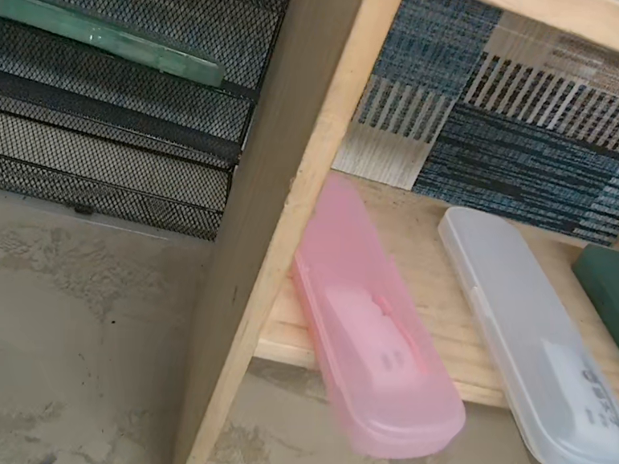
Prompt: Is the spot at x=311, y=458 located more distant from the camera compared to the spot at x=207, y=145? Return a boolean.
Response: false

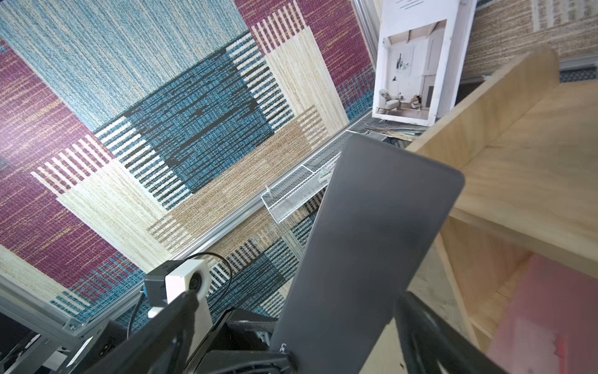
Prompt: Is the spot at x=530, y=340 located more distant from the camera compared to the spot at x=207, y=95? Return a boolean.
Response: false

